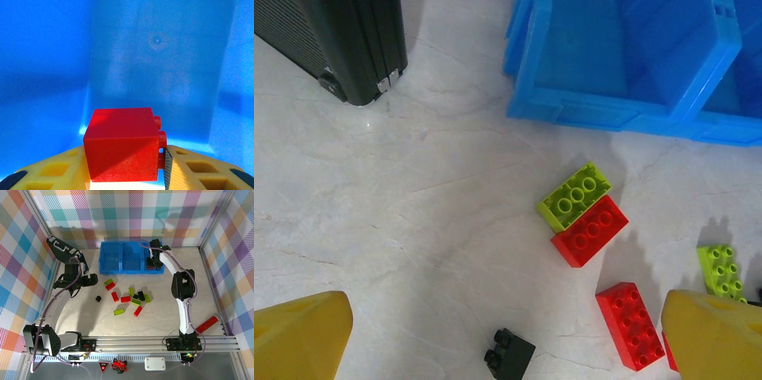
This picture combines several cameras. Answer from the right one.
How far into the scene is the lime green brick at pixel <575, 196>, counting from the camera, in centimeters? Just the number. 28.0
Is the black briefcase at pixel <349, 40> found on the right side of the jaws from the camera's view? Return a boolean. False
What's the horizontal offset of the lime green brick at pixel <575, 196> from the tool tip in this view, in centimeters? Just the number. Use signs: + is right. 6.5
